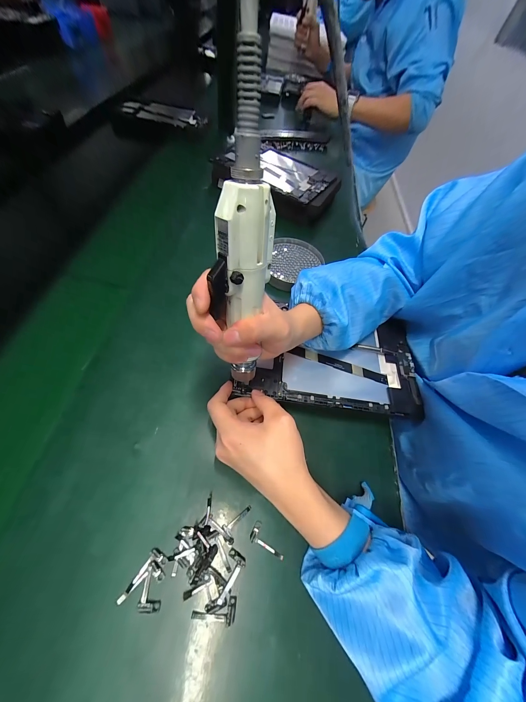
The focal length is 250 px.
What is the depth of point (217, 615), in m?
0.21
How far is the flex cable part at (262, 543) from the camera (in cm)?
24.3
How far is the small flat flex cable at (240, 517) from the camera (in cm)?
24.9
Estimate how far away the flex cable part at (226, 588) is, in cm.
22.2
